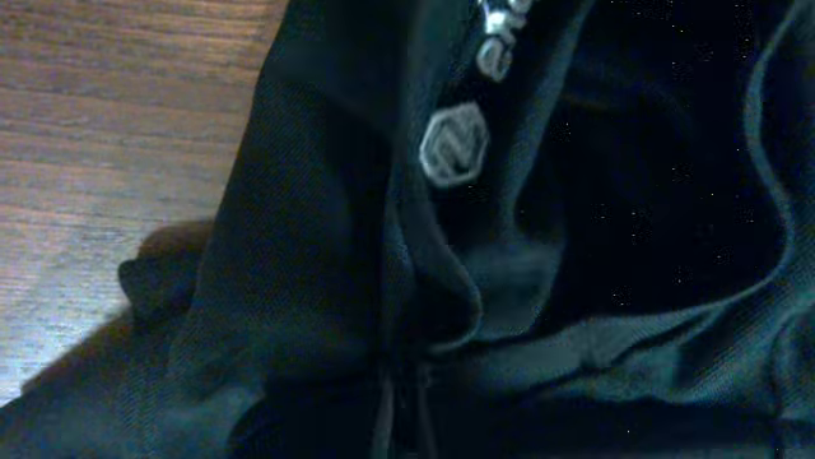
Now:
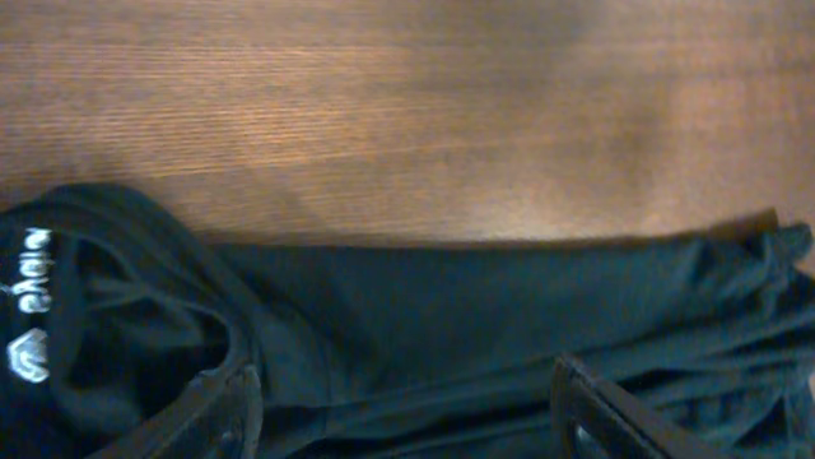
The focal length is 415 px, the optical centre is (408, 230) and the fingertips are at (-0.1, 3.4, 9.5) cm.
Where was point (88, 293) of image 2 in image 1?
[571, 71]
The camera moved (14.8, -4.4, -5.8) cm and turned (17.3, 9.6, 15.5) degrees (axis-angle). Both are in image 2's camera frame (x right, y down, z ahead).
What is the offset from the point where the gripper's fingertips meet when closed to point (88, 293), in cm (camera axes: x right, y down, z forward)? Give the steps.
Same point in image 1: (571, 71)
Lens distortion: small
With the camera's turn undone = (571, 71) rotated by (-17.3, -9.6, -15.5) degrees = (460, 182)
Disparity in x = 460 - 88 = 372 px
Pixels from centre = 460 - 408 = 52 px
Depth = (focal length * move right - pixels from centre * move ahead) / disparity = (415 * 14.8 - 52 * (-5.8)) / 372 = (6142 - (-301.6)) / 372 = 6443.6 / 372 = 17.3 cm
Right of the camera ~ -13.5 cm
Down from the camera ~ 2.7 cm
Offset = (right, down, depth) - fingertips = (-13.5, 2.7, 17.3) - (-0.1, 3.4, 9.5) = (-13.4, -0.7, 7.8) cm
Between the fingers? no
